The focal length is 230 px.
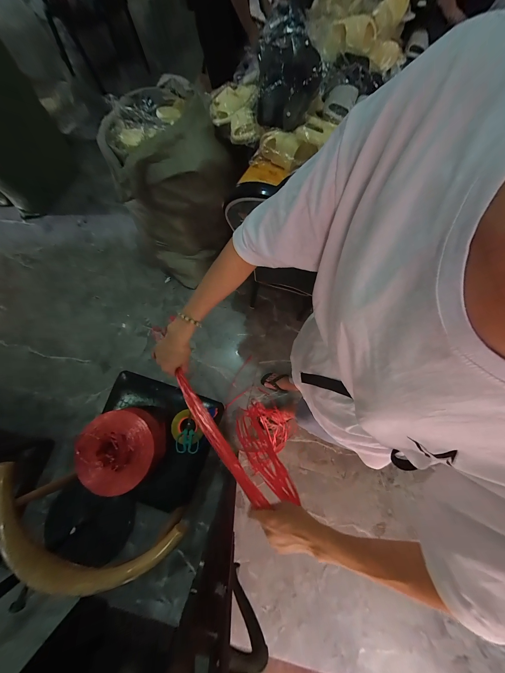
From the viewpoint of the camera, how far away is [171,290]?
1.489 metres

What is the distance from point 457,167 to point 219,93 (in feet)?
3.879

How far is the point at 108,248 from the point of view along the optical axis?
1644mm

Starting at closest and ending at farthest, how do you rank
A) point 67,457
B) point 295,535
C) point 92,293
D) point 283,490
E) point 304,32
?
point 295,535
point 283,490
point 304,32
point 67,457
point 92,293

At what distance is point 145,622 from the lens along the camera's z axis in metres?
0.968

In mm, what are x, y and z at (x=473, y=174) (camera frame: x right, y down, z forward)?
(145, -107, 150)

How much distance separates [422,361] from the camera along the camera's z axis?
19.1 centimetres

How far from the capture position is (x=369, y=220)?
0.221 meters

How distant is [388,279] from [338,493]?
1.364m

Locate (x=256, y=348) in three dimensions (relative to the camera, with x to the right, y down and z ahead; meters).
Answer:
(0.022, 0.074, 1.357)

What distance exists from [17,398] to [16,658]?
1033 mm

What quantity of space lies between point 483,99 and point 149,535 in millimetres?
1628

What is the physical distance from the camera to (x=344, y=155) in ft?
0.714

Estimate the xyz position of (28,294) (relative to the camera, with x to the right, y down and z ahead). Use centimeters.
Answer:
(-147.7, -27.6, 150.5)

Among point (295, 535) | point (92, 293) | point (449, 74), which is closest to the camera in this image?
point (449, 74)

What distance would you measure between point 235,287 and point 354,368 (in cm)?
25.1

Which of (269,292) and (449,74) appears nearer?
(449,74)

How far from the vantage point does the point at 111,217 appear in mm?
1565

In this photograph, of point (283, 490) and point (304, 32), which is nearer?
point (283, 490)

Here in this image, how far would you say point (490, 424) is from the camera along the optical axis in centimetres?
17.3

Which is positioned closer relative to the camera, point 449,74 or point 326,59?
point 449,74

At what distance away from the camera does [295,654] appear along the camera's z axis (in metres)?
0.966

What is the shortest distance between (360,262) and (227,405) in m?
1.167
